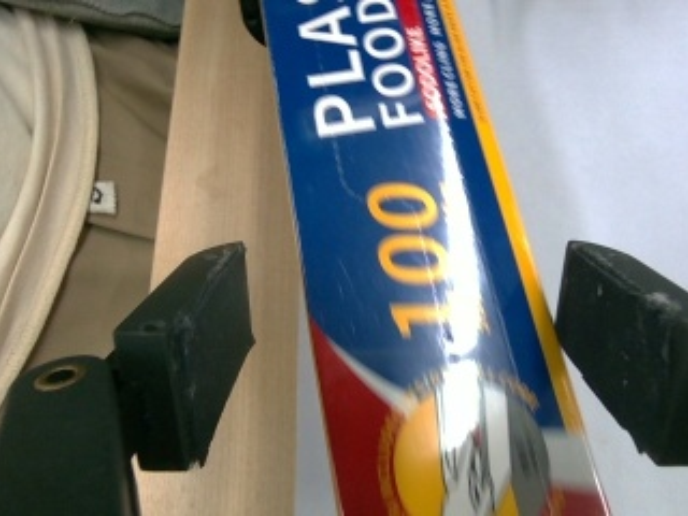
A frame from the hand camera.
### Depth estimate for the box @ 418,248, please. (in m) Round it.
0.10 metres

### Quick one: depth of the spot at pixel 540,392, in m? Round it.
0.09 metres

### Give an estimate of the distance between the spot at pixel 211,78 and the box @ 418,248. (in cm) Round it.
20 centimetres

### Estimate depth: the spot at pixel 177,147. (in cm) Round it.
25 centimetres

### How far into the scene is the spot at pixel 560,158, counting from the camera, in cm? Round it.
21 centimetres

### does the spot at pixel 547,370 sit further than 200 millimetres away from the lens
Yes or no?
no

